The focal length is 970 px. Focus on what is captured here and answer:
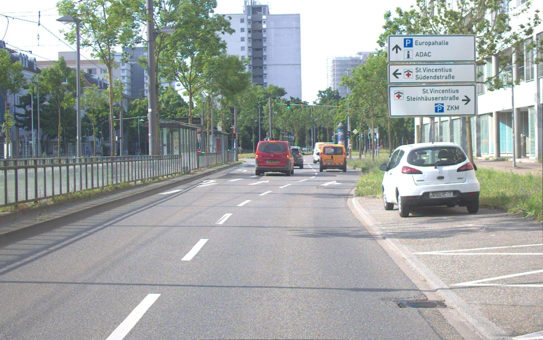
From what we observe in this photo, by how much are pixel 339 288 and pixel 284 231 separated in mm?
6758

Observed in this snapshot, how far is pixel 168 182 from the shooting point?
35.4 metres

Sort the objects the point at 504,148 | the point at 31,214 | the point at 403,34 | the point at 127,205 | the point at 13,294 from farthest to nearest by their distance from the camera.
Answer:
the point at 504,148, the point at 403,34, the point at 127,205, the point at 31,214, the point at 13,294

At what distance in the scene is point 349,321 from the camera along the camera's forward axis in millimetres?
8702

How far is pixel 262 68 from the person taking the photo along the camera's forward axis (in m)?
58.6

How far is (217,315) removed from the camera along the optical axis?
8974mm

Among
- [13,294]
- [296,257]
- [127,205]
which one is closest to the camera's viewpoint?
[13,294]

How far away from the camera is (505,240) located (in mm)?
14855

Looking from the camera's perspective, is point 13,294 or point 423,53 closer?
point 13,294

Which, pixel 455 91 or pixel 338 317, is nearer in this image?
pixel 338 317

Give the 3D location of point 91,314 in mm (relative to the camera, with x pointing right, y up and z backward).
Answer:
(-1625, -1332, -8824)

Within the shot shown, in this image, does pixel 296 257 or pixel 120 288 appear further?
pixel 296 257

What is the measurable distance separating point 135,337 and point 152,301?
1889 mm

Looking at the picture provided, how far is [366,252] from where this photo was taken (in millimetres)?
14413

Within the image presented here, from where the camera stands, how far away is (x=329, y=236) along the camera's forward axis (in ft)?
54.8

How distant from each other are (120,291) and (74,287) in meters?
0.58

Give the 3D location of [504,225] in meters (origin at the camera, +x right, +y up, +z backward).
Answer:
(4.18, -1.04, -17.26)

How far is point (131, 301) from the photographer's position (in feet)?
31.7

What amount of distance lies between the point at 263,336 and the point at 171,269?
13.5ft

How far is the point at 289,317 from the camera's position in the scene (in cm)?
883

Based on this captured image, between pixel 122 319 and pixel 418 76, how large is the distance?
2270 centimetres

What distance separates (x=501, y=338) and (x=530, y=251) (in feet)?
19.2

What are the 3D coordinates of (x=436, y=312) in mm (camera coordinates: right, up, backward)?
(1598, -1391, -9291)
